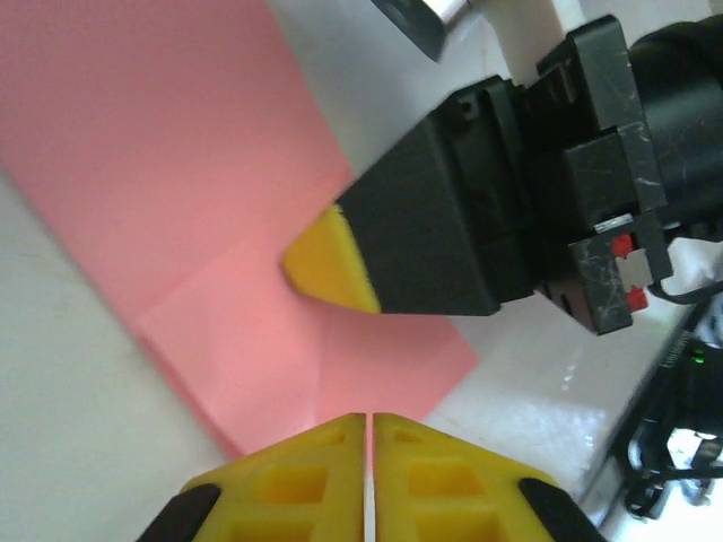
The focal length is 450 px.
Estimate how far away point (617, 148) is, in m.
0.093
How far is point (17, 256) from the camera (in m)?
0.117
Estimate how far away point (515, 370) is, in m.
0.229
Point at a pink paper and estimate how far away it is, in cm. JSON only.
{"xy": [166, 140], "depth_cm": 13.8}
